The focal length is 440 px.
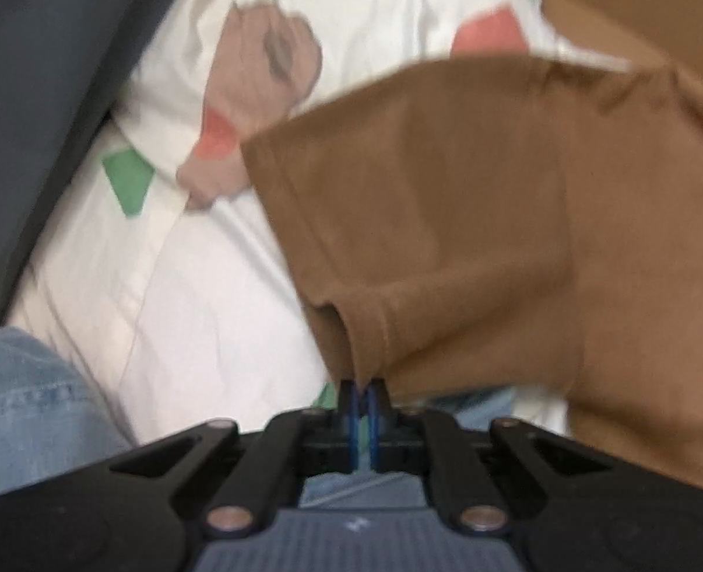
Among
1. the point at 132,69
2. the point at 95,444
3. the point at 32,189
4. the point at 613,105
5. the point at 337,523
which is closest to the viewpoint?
the point at 337,523

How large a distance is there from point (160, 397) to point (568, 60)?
0.382 metres

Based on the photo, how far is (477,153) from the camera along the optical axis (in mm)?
243

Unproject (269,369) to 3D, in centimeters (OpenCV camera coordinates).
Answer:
(-4.3, 4.3, 21.8)

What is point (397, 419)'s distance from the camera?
0.380 ft

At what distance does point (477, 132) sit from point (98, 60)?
0.247 metres

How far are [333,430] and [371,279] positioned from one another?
12.3 centimetres

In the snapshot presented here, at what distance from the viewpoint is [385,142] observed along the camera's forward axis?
0.243m

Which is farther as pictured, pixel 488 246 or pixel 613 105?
pixel 613 105

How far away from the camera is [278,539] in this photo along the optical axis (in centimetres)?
6.0

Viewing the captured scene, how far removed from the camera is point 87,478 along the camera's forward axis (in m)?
0.068

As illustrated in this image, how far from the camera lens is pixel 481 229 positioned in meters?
0.234

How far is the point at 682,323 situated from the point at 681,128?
205 mm

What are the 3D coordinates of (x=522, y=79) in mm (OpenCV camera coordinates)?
(118, -144, 257)

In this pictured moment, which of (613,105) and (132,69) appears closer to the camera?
(132,69)

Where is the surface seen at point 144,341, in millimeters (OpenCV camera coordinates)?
(-120, 32, 226)

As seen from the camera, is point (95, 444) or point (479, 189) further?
point (479, 189)

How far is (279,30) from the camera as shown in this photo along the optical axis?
0.833ft

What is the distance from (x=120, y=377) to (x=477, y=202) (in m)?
0.232

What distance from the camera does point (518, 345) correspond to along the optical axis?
0.211 metres

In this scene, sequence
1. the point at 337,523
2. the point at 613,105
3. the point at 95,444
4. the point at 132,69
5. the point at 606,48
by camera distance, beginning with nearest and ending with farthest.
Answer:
the point at 337,523 → the point at 95,444 → the point at 132,69 → the point at 613,105 → the point at 606,48

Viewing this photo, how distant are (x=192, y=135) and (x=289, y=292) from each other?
13.5 cm

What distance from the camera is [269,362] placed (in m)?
0.220
